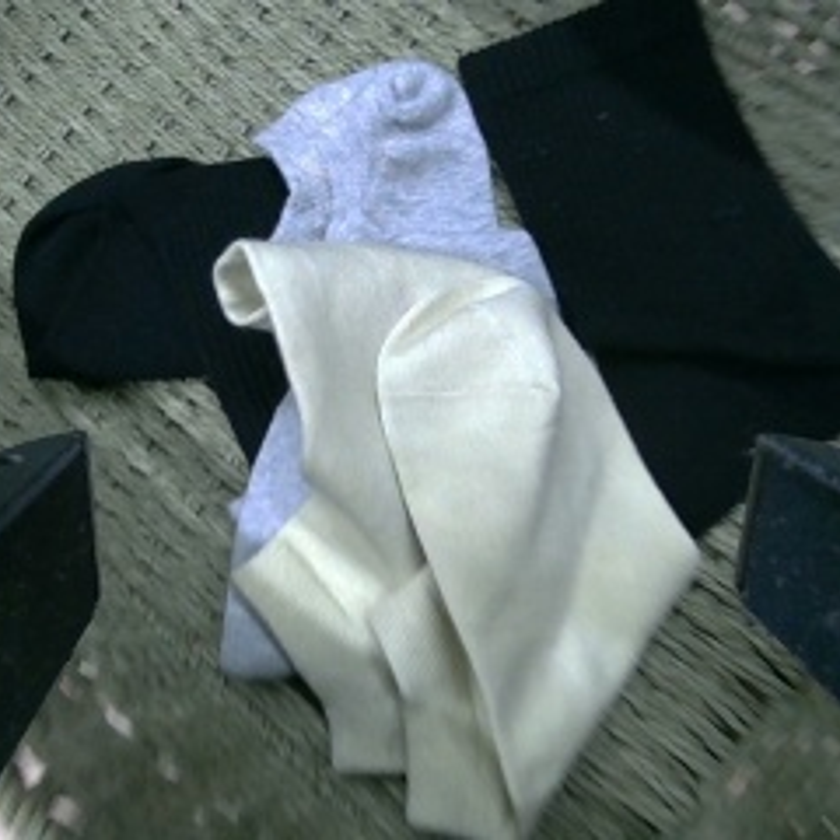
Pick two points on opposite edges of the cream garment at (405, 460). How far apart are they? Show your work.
Actual size: about 14.2 cm
Opposite edges: (285, 245), (572, 758)
Apparent size = sqrt((572 - 285)^2 + (758 - 245)^2) = 588 px
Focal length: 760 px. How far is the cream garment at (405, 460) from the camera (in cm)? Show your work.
Depth = focal length * actual size / apparent size = 760 * 14.2 / 588 = 18.4 cm
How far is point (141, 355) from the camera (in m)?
0.234
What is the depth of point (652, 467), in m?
0.212
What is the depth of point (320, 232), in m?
0.221
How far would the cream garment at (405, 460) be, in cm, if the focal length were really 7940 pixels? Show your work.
Depth = focal length * actual size / apparent size = 7940 * 14.2 / 588 = 191.7 cm
